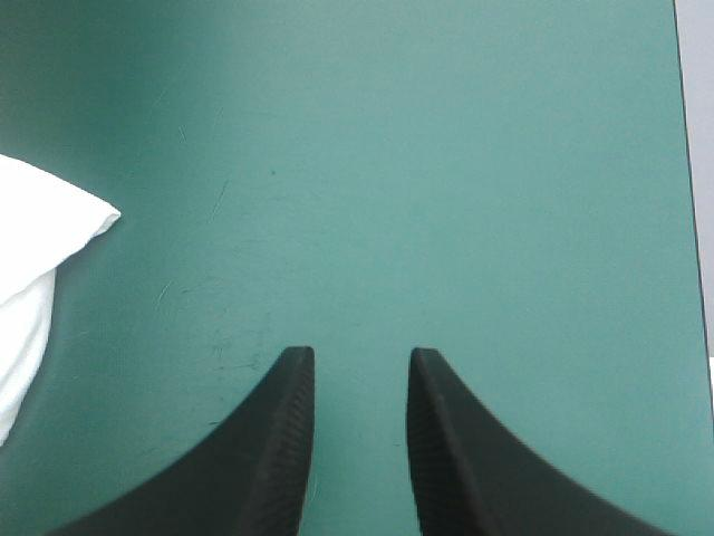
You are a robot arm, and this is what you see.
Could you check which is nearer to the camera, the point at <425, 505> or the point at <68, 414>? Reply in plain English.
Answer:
Pretty sure it's the point at <425, 505>.
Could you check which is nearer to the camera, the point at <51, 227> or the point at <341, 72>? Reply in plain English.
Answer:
Pretty sure it's the point at <51, 227>.
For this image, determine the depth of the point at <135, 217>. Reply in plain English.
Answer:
Depth: 0.389 m.
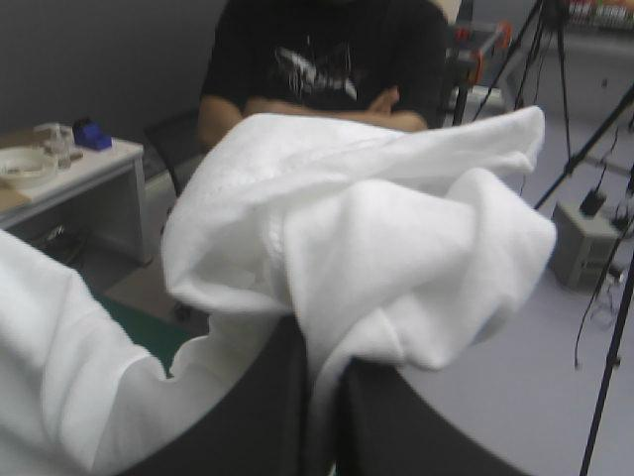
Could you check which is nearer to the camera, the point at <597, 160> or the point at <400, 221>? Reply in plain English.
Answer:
Pretty sure it's the point at <400, 221>.
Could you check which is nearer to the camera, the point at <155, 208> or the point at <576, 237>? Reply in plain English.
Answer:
Pretty sure it's the point at <576, 237>.
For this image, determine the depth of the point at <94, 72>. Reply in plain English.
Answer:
Depth: 2.638 m.
